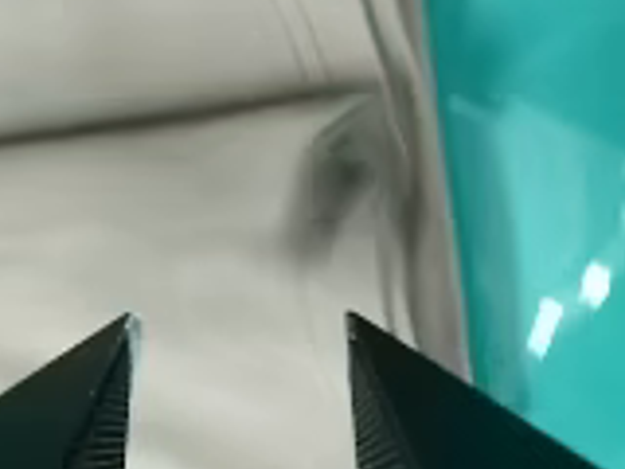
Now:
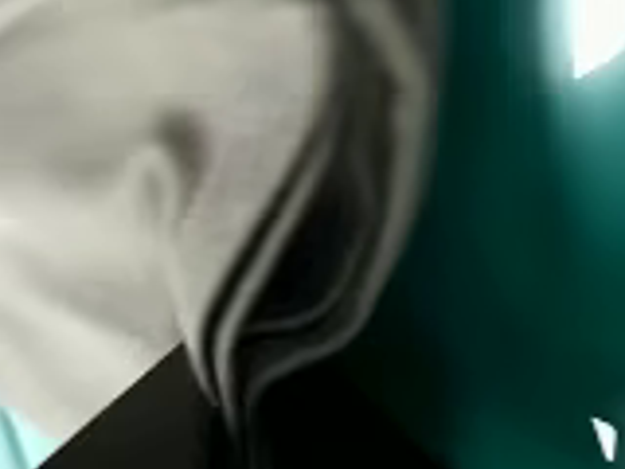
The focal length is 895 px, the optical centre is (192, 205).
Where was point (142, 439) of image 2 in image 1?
on the gripper
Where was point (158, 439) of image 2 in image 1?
on the gripper
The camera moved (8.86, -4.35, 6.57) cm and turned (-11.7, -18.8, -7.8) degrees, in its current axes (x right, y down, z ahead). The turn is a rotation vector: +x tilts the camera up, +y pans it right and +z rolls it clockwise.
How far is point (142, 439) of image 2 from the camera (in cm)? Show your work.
Same point in image 1: it moves with the camera, so can't triangulate
Depth by eye: about 11.4 cm
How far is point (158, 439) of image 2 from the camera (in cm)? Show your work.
Same point in image 1: it moves with the camera, so can't triangulate
Depth by eye: about 11.4 cm
